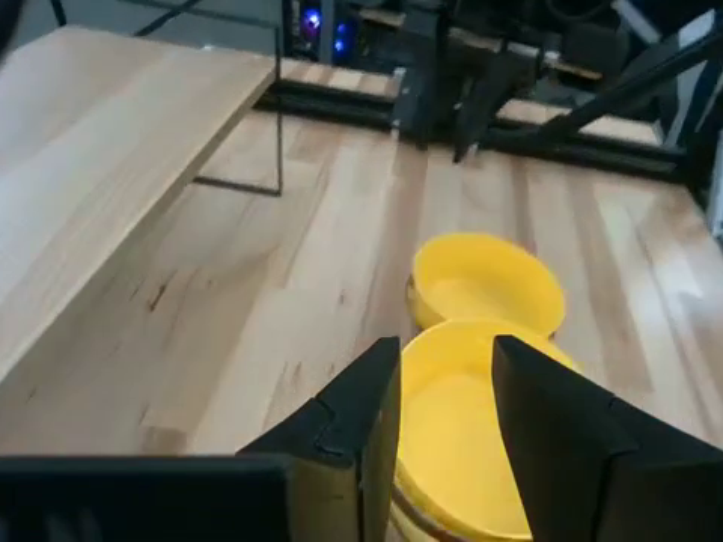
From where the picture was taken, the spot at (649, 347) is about 16.8 inches away.
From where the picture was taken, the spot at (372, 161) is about 24.5 inches away.
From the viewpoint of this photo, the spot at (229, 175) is 22.6 inches away.
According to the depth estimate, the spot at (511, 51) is 11.8 inches from the camera.
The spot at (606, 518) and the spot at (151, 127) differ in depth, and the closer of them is the spot at (606, 518).
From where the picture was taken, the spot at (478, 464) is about 10.4 inches away.
